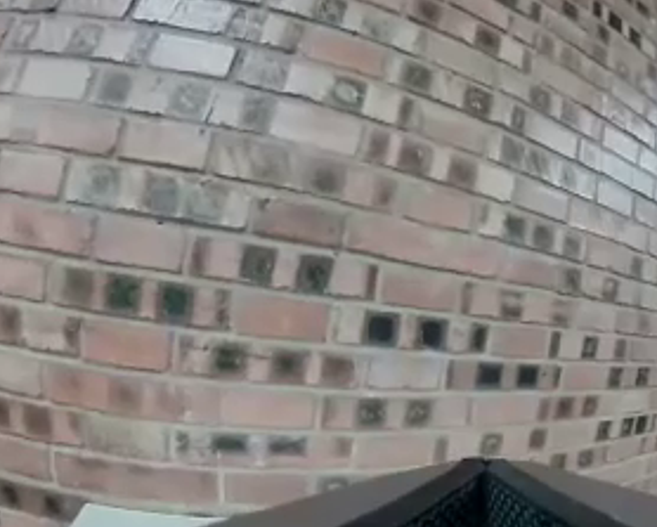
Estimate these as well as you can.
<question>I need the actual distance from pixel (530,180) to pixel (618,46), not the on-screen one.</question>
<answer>around 43.6 centimetres</answer>
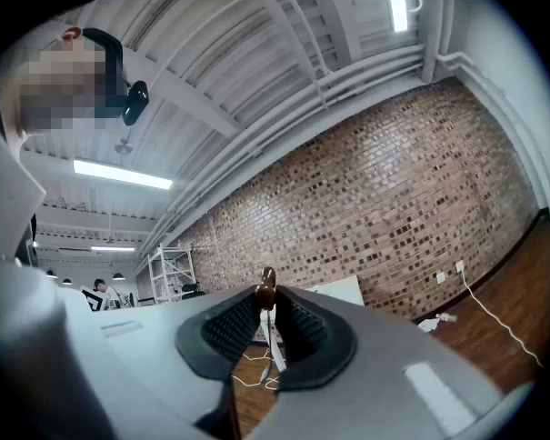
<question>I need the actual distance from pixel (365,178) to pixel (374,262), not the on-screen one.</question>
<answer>around 82.7 centimetres</answer>
